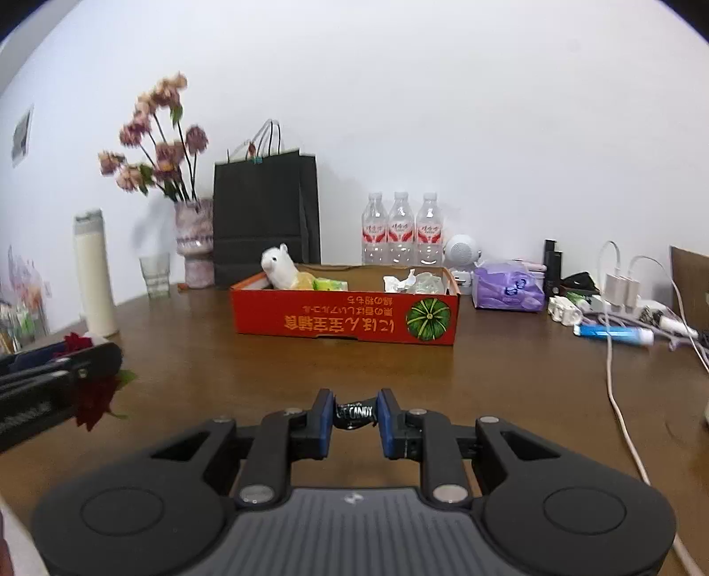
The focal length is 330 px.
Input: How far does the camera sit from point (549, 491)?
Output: 5.1 centimetres
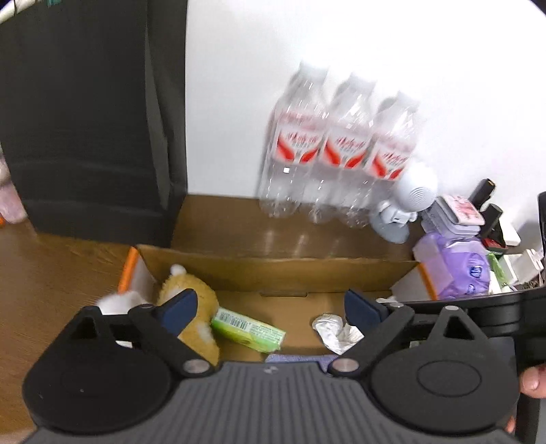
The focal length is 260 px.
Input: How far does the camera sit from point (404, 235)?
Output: 39.4 centimetres
